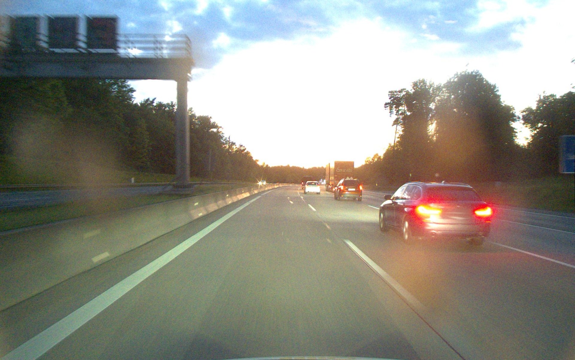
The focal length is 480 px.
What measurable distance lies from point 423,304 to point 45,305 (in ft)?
14.5

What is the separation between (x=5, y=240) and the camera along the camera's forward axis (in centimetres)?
583

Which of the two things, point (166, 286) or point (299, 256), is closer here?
point (166, 286)

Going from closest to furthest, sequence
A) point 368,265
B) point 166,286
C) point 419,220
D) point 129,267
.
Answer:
point 166,286 → point 129,267 → point 368,265 → point 419,220

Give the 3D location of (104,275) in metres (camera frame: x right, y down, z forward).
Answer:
(-2.82, 1.40, 7.25)

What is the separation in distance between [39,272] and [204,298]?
2.36m

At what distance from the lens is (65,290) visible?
6.23m

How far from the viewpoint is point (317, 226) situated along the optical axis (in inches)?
599

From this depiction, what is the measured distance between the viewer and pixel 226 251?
9.76m

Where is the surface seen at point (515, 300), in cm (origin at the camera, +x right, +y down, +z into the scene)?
(281, 147, 607)

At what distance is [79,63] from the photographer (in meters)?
22.8

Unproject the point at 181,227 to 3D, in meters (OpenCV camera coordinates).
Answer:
(-3.23, 1.42, 14.18)

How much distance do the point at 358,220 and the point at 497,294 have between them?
11378 millimetres

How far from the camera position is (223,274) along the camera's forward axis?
740 cm

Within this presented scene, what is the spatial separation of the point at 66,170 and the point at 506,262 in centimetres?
7384

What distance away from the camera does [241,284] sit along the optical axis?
6662 millimetres

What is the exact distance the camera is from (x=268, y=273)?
7.43 m

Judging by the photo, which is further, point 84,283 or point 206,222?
point 206,222

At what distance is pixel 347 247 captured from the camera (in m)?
10.5

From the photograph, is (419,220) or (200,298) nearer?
(200,298)

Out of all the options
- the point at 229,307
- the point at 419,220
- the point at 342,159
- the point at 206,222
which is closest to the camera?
the point at 229,307

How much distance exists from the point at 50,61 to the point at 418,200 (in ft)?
63.6

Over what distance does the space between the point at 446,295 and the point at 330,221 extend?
416 inches
